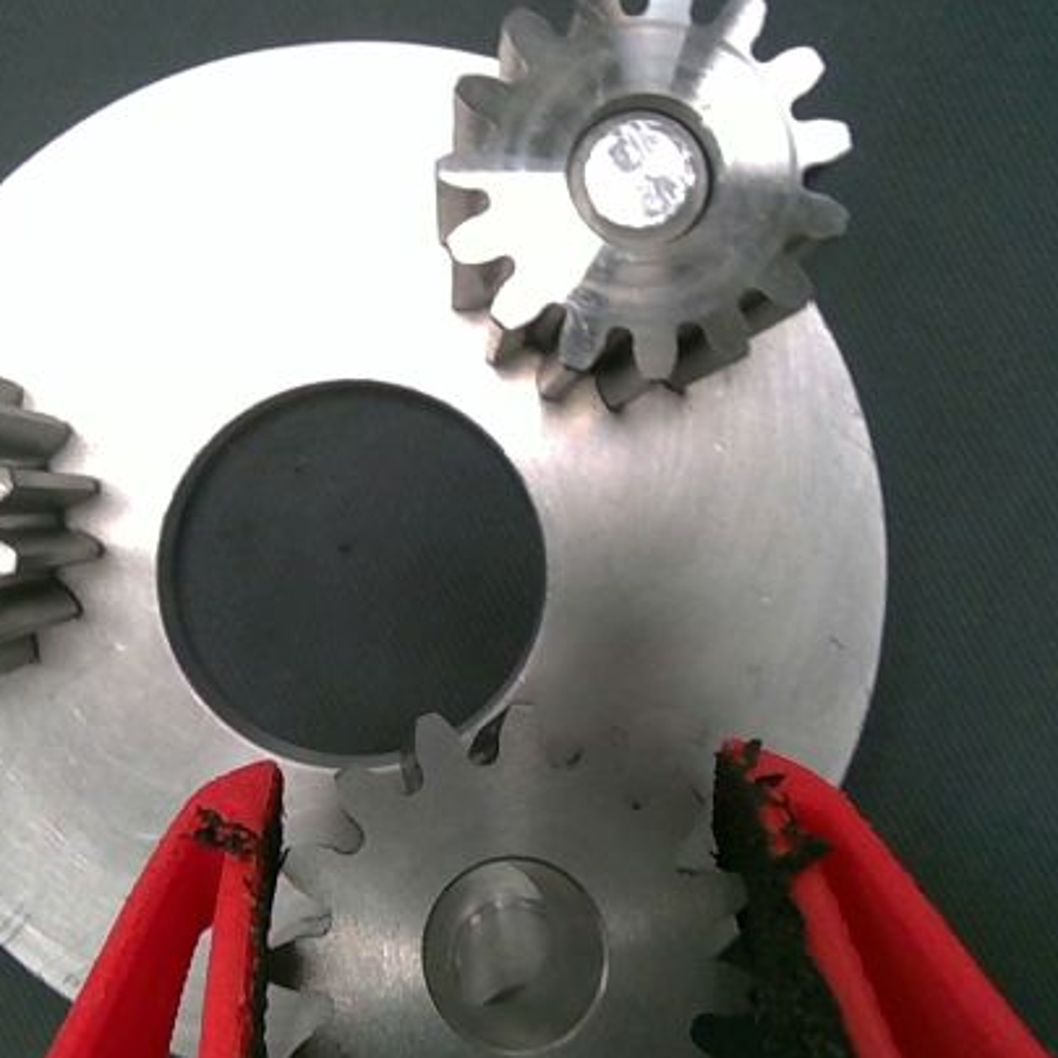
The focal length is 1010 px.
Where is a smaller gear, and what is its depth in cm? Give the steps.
Pixel: (505, 960)
Edge pixels: (299, 936), (732, 936)
Apparent size = 732 - 299 = 433 px
Real size ≈ 3.7 cm
Depth = focal length · real size / apparent size = 1010 · 3.7 / 433 = 8.6 cm
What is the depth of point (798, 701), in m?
0.130
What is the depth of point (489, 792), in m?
0.088
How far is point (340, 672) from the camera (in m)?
0.135
